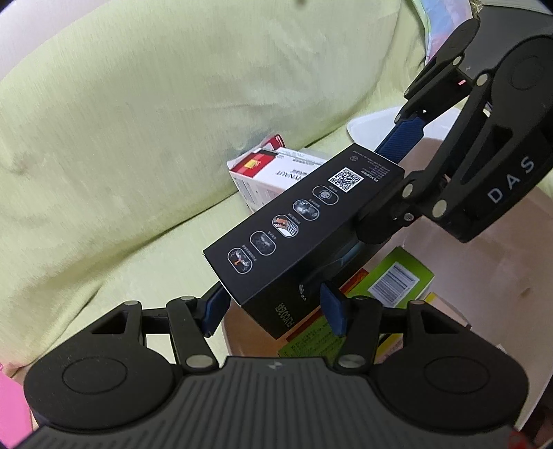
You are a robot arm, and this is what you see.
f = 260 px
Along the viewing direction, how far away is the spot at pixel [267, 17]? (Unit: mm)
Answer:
260 mm
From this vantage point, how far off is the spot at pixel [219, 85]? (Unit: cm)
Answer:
28.5 cm
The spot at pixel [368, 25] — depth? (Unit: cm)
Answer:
32.5 cm
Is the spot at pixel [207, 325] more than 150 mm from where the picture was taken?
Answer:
no
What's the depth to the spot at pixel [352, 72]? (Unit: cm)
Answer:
36.4 cm
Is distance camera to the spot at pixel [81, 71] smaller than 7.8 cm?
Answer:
no
